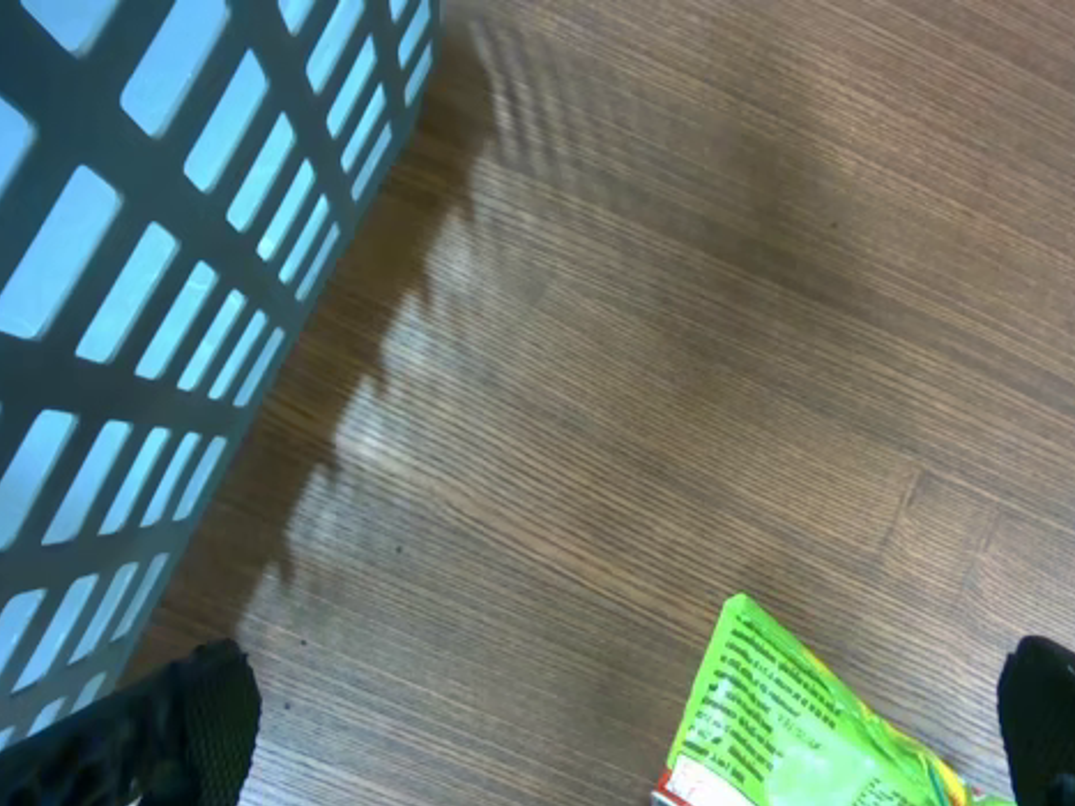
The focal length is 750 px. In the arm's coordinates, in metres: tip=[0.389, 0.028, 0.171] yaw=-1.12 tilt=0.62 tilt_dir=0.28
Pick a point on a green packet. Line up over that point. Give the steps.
Green packet: pixel (786, 758)
Going straight down, the gripper lands at: (572, 586)
Offset right in the picture ≈ 0.072 m
Offset up in the picture ≈ -0.055 m
Picture right, in the arm's axes = (cos(yaw), sin(yaw)) = (cos(-1.12), sin(-1.12)) = (0.436, -0.900)
Picture up, in the arm's axes = (-sin(yaw), cos(yaw)) = (0.900, 0.436)
Move = offset right × picture right + offset up × picture up = 0.072 × (0.436, -0.900) + (-0.055) × (0.900, 0.436) = (-0.018, -0.089) m
Goal = tip + move = (0.389, 0.028) + (-0.018, -0.089) = (0.371, -0.061) m
Length of the move = √((-0.018)² + (-0.089)²) = 0.091 m
Lined up to begin with (within 0.02 m)? 0.091 ≥ 0.02, so no
